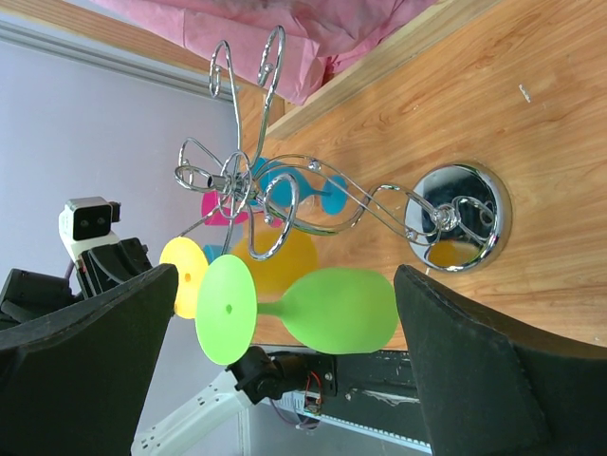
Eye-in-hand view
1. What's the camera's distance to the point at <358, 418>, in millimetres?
602 mm
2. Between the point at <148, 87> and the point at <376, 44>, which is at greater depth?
The point at <148, 87>
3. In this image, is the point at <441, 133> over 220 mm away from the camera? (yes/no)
Yes
